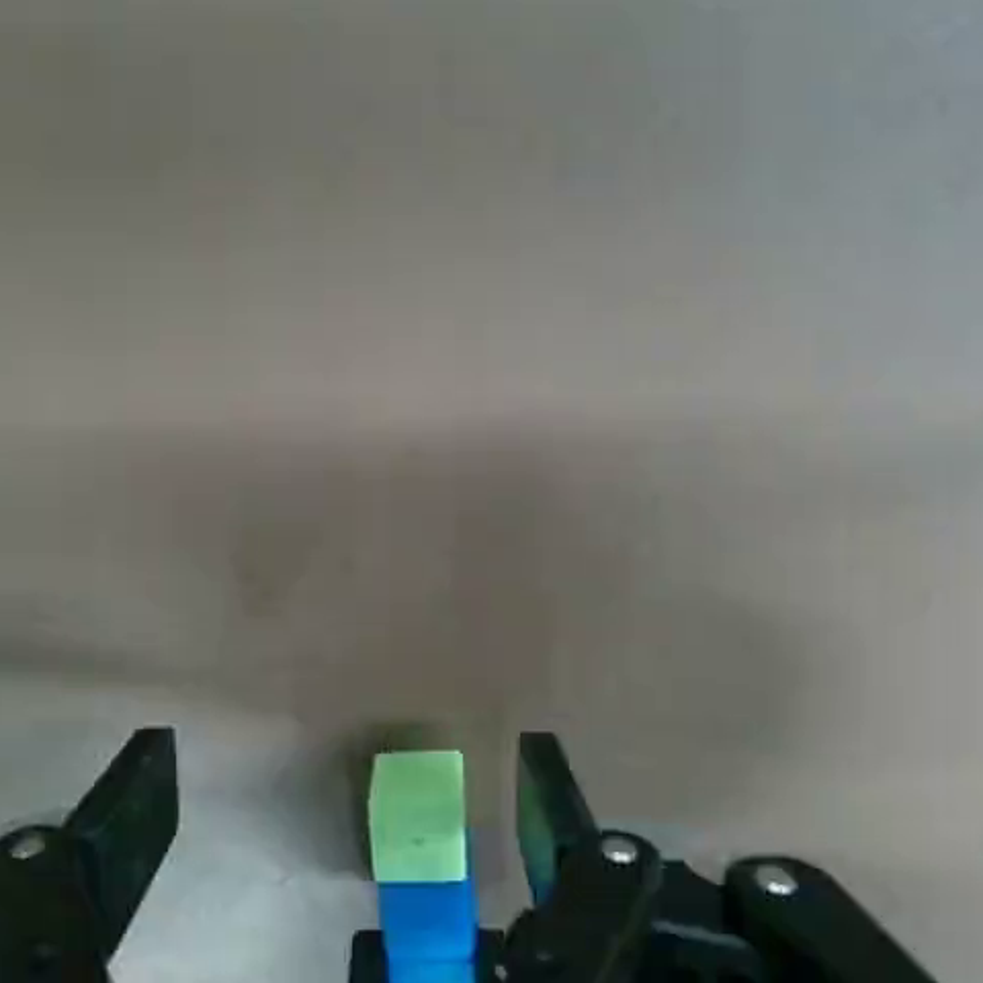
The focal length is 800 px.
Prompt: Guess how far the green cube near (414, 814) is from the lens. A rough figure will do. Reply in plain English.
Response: That's 15 centimetres.

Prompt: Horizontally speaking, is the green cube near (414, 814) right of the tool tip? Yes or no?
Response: Yes.

